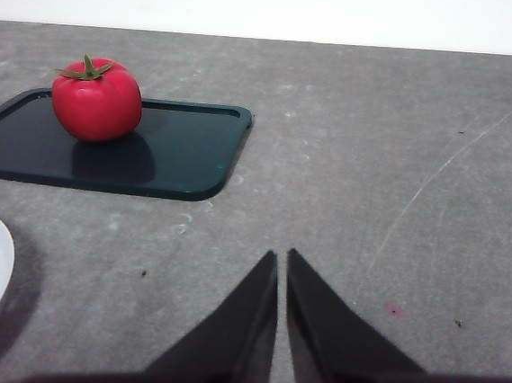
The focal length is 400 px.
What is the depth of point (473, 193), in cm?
34.7
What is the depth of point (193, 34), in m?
0.705
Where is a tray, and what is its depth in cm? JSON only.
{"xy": [179, 153], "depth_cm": 37.8}
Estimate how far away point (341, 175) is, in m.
0.363
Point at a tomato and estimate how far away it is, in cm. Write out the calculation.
Position in the image: (97, 104)
Edge pixels: (97, 58), (97, 140)
Apparent size = 140 − 58 = 82 px
Physical size ≈ 7.8 cm
Distance from the camera = focal length × physical size / apparent size = 400 × 7.8 / 82 = 38.0 cm
